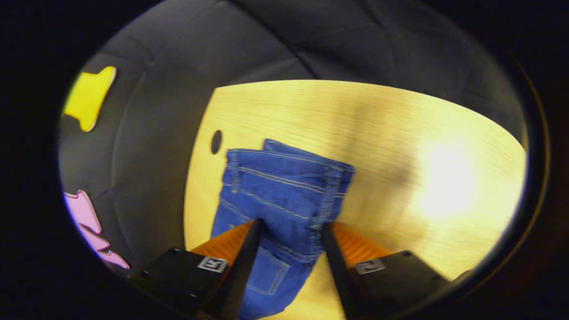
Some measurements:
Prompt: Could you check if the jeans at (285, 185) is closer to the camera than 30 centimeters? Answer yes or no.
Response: Yes.

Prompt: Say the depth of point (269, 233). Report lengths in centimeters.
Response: That's 14.5 centimeters.

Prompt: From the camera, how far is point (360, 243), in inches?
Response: Roughly 3.4 inches.

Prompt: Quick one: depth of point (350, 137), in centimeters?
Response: About 12.9 centimeters from the camera.

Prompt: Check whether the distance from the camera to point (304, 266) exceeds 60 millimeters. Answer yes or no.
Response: Yes.

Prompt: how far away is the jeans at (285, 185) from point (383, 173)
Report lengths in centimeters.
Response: Just about 8.9 centimeters.

